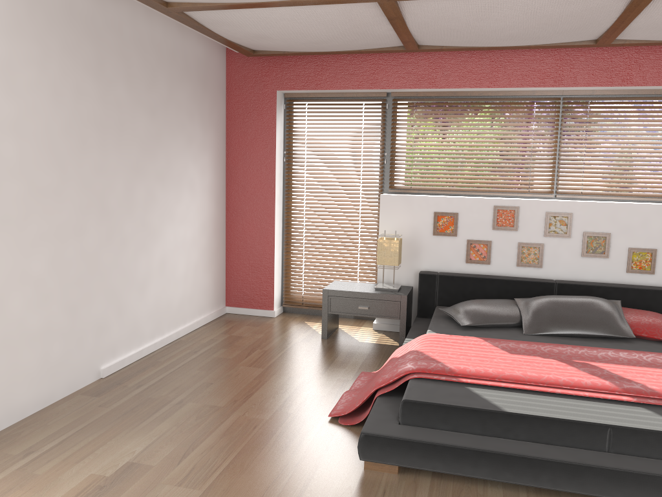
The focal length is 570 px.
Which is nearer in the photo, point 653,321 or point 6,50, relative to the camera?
point 6,50

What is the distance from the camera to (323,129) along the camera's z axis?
5370 mm

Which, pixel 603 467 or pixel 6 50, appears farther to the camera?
pixel 6 50

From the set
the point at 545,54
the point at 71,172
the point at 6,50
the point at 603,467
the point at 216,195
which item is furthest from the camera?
the point at 216,195

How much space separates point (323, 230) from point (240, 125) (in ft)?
4.09

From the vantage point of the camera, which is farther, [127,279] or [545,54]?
[545,54]

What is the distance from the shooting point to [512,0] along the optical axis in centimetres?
322

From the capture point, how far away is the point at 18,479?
8.30ft

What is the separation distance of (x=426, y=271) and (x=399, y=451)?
2.38 m

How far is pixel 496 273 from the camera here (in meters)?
4.80

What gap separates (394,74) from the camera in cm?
491

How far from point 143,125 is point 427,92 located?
95.1 inches

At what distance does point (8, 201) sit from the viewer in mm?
2947

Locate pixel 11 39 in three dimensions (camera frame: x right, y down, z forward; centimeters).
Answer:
(-162, -106, 291)

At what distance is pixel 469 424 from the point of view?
267cm

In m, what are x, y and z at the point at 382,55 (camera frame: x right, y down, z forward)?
(0.44, -1.65, 4.92)

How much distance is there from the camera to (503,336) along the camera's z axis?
3883 mm

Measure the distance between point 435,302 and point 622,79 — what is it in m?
2.28

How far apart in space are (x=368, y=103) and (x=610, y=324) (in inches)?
107

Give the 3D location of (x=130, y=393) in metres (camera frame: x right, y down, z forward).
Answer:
(-1.23, 0.89, 3.52)

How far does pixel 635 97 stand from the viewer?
4633 mm

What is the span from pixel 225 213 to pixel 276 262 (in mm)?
672

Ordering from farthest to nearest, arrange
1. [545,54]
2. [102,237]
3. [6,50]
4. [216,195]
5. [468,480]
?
[216,195] > [545,54] > [102,237] > [6,50] > [468,480]
